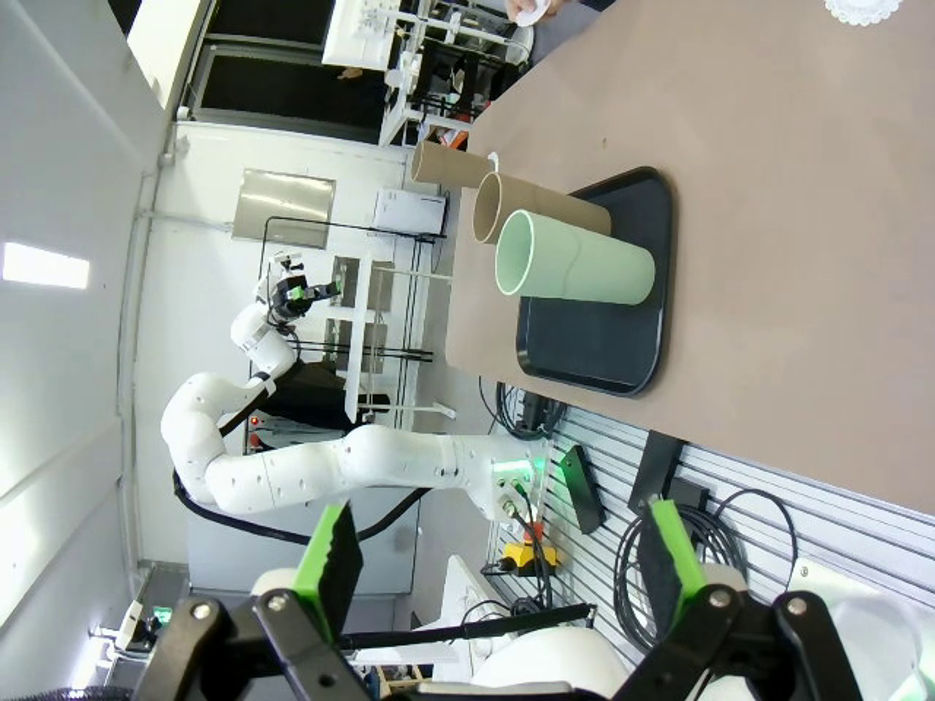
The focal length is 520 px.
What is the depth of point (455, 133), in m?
3.354
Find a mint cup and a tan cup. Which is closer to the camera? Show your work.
Mint cup: at (552, 259), depth ~ 48.4 cm
Tan cup: at (501, 196), depth ~ 55.5 cm
Comparison: 48.4 < 55.5
Answer: mint cup
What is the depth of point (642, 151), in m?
0.571
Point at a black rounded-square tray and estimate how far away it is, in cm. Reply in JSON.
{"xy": [602, 346], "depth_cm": 62.9}
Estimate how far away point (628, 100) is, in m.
0.594
